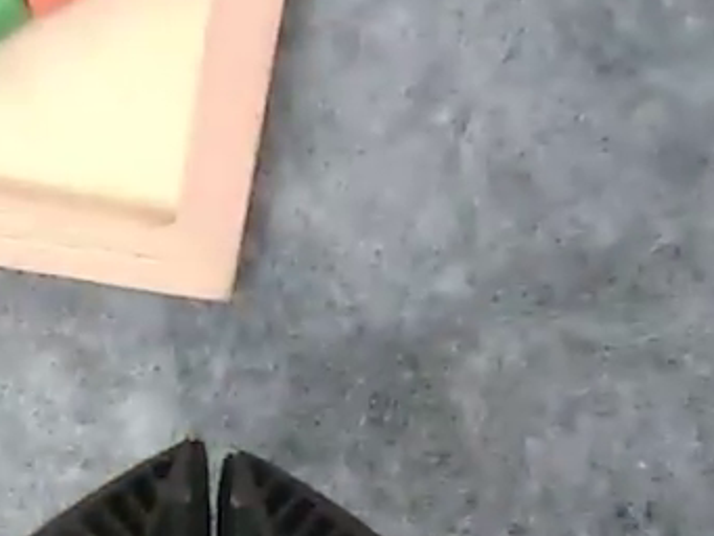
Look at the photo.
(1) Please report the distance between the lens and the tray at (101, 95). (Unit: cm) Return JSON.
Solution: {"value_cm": 13.7}
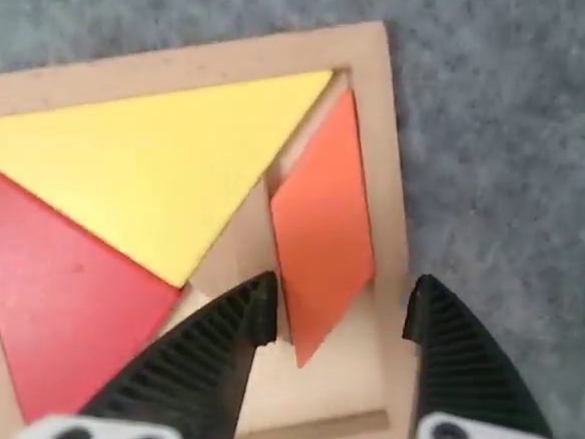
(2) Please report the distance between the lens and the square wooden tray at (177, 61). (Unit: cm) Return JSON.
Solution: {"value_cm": 11.2}
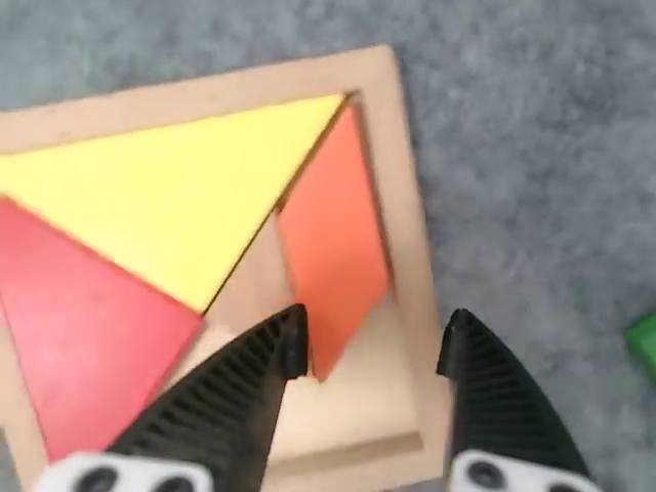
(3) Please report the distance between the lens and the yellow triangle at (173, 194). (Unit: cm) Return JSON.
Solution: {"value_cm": 11.9}
